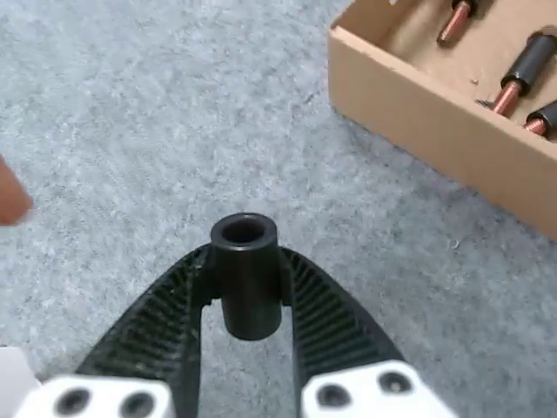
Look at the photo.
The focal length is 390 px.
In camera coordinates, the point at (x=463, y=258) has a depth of 21.9 centimetres.
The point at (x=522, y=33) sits 25.5 centimetres from the camera.
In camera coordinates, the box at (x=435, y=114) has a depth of 18.9 centimetres.
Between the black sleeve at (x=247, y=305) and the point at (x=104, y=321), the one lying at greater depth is the point at (x=104, y=321).
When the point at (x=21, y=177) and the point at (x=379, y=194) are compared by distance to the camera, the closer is the point at (x=379, y=194).
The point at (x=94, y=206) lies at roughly 26.1 centimetres from the camera.
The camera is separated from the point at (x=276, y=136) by 25.8 centimetres.
